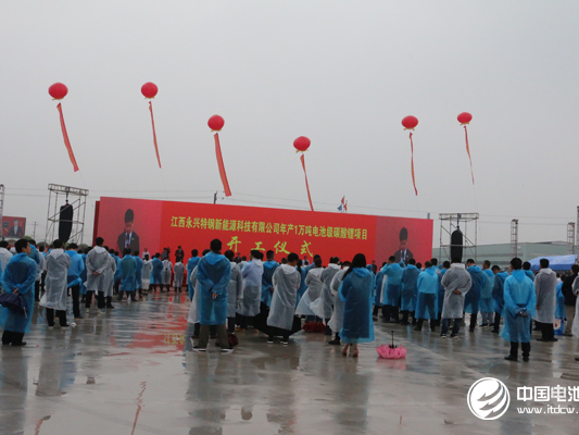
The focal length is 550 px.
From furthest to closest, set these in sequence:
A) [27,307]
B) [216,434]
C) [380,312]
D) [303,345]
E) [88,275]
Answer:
[380,312] > [88,275] > [303,345] > [27,307] > [216,434]

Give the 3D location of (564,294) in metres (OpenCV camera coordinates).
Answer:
(5.36, 1.50, 10.69)

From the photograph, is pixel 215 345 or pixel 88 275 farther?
pixel 88 275

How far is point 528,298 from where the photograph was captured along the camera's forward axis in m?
7.58

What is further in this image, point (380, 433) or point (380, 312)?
point (380, 312)

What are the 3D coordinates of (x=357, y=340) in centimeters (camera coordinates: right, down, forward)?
(91, 164, 727)

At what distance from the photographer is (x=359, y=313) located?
7.29 metres

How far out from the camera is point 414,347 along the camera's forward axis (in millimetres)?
8693

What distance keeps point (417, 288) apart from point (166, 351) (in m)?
6.47

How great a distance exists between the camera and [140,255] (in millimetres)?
22638

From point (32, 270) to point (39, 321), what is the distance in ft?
10.6

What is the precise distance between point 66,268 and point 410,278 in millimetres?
7309

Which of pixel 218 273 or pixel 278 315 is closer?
pixel 218 273

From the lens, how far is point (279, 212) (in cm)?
2401

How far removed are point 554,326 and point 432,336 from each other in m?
2.78

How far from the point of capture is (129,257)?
15.4 meters

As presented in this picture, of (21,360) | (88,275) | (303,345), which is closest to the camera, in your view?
(21,360)

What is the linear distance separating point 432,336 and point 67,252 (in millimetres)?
7025

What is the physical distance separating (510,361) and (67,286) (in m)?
7.39

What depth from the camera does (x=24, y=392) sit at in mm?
4532

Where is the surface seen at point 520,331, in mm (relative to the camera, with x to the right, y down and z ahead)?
(3176, 1559, 7513)

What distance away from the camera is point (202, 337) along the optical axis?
7.18 metres

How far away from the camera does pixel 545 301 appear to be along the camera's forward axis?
1038cm
